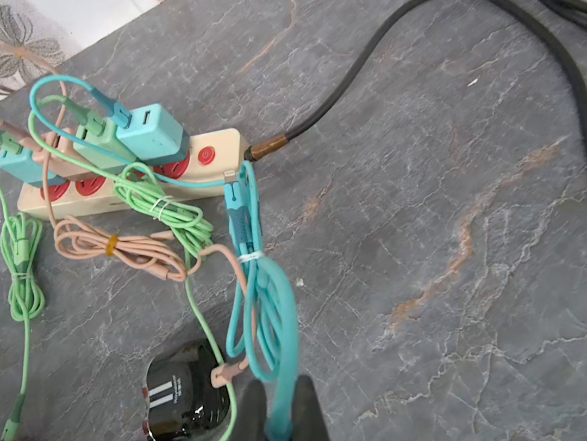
Give the depth of the surface at (586, 372) relative to the camera. [inches] Round it. Leave out the unit. Answer: 9
Need depth of the surface at (318, 134) from the camera. [inches] Round it. Leave out the unit. Answer: 13
Pick the nearer of the surface at (325, 345) and the surface at (509, 2). Answer: surface at (325, 345)
Camera distance of the surface at (172, 190) in inches? Round it. Leave out the unit. Answer: 13
quick q: the surface at (373, 377) under 4 inches from the cam? True or false? Answer: false
What's the 3D distance the surface at (333, 367) to the surface at (318, 134) in inches? Round it. Leave out the unit. Answer: 7
I'd like to know the distance between the surface at (509, 2) and the surface at (586, 372). [inches] Round it. Leave out the unit. Answer: 10
